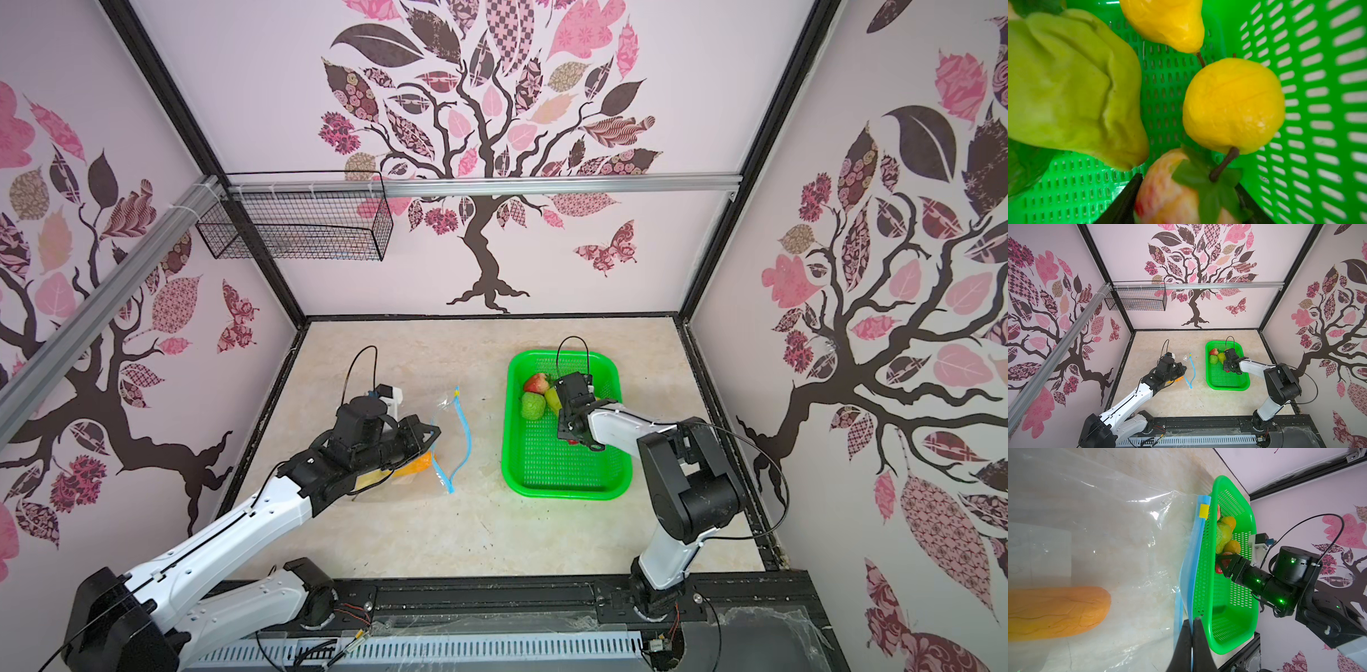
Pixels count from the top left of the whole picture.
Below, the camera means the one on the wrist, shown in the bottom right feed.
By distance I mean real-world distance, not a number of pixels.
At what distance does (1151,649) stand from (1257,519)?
0.781 meters

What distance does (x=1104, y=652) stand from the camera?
0.203 metres

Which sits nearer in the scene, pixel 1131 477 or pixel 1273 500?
pixel 1131 477

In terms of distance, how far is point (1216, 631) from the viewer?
31.3cm

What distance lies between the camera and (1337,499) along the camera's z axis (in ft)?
1.693

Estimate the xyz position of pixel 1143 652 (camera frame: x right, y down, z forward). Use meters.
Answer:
(-0.081, 0.156, 0.244)

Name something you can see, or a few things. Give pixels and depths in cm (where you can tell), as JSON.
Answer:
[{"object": "zip-top bag", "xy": [1124, 534], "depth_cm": 22.7}, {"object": "yellow slider", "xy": [1204, 511]}, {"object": "carrot", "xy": [1054, 611], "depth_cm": 13.4}, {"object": "zipper", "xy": [1192, 563]}]

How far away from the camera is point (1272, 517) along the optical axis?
2.233 ft

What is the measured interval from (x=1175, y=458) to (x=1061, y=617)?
0.366m

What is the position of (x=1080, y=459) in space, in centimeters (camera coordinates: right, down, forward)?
(-15.8, -13.9, 18.7)

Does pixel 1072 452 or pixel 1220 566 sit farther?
pixel 1220 566

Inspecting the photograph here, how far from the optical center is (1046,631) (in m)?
0.130

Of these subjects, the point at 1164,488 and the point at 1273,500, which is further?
the point at 1273,500

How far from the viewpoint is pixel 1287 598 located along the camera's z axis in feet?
0.848

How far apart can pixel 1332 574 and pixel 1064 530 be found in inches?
32.72

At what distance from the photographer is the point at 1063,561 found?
0.566 ft

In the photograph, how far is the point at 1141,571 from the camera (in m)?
0.248

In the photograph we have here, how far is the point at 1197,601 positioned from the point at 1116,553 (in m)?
0.176
